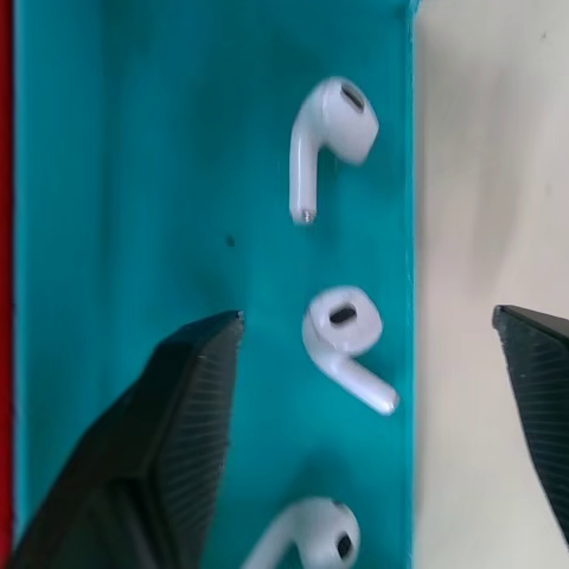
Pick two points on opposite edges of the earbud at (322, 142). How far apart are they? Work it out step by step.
True size: about 2.8 cm
Opposite edges: (289, 182), (363, 95)
Size in pixels = sqrt((363 - 289)^2 + (182 - 95)^2) = 114 px
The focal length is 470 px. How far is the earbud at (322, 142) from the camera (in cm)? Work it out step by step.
Distance = focal length * true size / size in pixels = 470 * 2.8 / 114 = 11.5 cm
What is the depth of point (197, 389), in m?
0.071
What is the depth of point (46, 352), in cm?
8.5
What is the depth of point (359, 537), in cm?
12.1
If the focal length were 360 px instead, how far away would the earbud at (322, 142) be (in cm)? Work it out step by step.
Distance = focal length * true size / size in pixels = 360 * 2.8 / 114 = 8.8 cm
